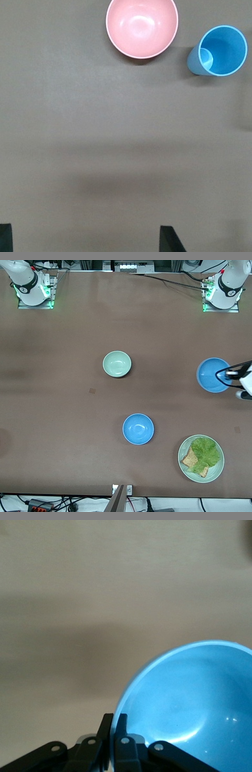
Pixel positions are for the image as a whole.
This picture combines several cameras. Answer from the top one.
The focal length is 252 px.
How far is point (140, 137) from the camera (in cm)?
54.6
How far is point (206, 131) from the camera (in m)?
0.54
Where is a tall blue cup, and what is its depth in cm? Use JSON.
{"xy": [218, 50], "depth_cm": 48.8}
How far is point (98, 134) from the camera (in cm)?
54.6
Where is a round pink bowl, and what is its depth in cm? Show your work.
Position in the image: (142, 19)
Endpoints: (105, 21), (177, 21)
Apparent size = 177 − 105 = 72 px
True size ≈ 13.4 cm
Depth = focal length × true size ÷ apparent size = 252 × 13.4 ÷ 72 = 46.9 cm
